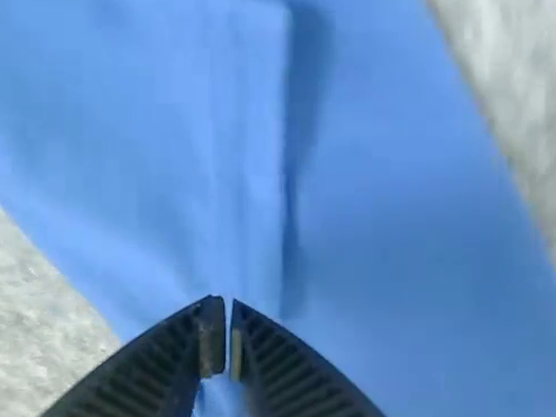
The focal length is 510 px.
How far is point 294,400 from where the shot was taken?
9.4 centimetres

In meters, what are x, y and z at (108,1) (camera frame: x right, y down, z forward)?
(-0.043, -0.052, 0.130)

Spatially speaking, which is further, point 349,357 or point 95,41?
point 349,357

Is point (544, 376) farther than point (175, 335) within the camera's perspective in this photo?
Yes

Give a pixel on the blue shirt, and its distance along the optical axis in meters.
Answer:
(359, 184), 0.147 meters

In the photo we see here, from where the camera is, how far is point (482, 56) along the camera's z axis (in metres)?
0.140

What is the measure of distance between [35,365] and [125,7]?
13.3 centimetres

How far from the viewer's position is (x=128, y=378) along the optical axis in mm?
96

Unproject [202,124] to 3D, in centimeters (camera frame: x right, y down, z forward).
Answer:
(-2.1, -2.3, 13.9)

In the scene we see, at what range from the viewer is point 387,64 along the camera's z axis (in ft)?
0.458

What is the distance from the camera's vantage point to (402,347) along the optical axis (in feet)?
0.555

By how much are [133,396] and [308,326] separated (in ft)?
0.270

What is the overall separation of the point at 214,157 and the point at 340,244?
4.6 centimetres

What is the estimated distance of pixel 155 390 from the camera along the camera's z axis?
0.095 meters

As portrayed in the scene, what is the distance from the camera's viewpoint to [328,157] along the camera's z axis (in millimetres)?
144

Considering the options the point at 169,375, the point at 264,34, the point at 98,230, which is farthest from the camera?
the point at 98,230

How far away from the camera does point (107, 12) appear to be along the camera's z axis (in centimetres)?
13.0

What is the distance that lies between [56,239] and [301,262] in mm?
78
